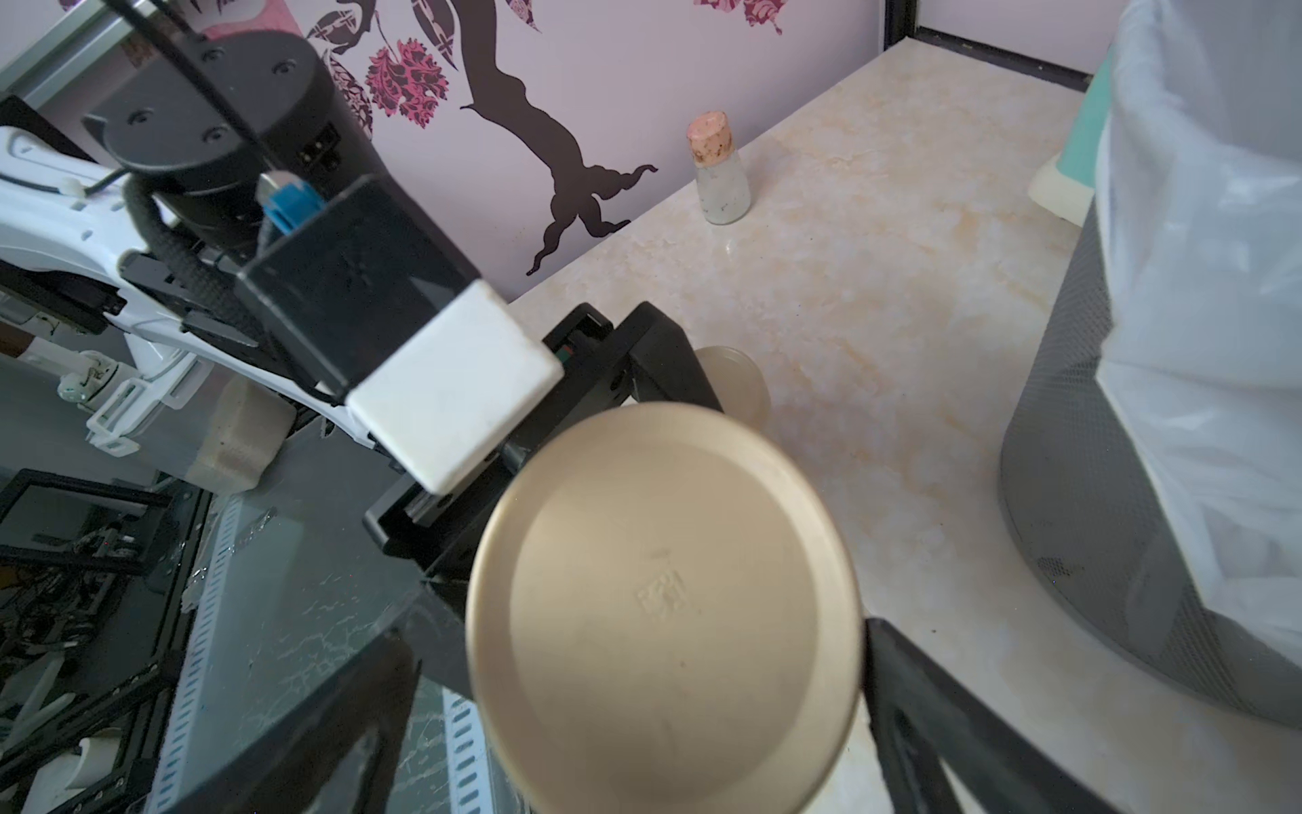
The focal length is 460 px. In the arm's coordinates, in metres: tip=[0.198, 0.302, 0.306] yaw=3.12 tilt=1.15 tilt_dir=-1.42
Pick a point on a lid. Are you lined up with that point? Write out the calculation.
Lid: pixel (661, 606)
Where the gripper would land if it went straight down: (637, 652)
Gap right in the image ≈ 0.006 m
Gap up in the image ≈ 0.007 m
Image right, in the arm's axes = (cos(yaw), sin(yaw)) = (cos(3.12), sin(3.12)) = (-1.000, 0.022)
Image up, in the arm's axes = (-sin(yaw), cos(yaw)) = (-0.022, -1.000)
Move = gap right × image right + gap up × image up = 0.006 × (-1.000, 0.022) + 0.007 × (-0.022, -1.000) = (-0.006, -0.007) m
Target = tip + move = (0.198, 0.302) + (-0.006, -0.007) = (0.192, 0.295) m
Length of the move = √((-0.006)² + (-0.007)²) = 0.009 m
Lined up (within 0.02 m)? 0.009 < 0.02, so yes
